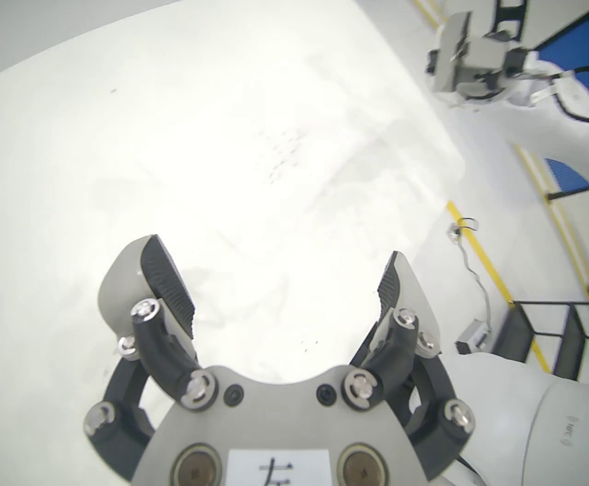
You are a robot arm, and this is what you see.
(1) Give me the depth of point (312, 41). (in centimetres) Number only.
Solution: 39.4
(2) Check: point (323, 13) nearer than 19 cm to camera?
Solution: No
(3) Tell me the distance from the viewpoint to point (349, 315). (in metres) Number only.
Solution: 0.353
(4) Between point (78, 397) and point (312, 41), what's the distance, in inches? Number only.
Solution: 24.7
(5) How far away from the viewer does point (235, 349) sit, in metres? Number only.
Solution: 0.277
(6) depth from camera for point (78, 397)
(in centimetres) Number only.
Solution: 20.8
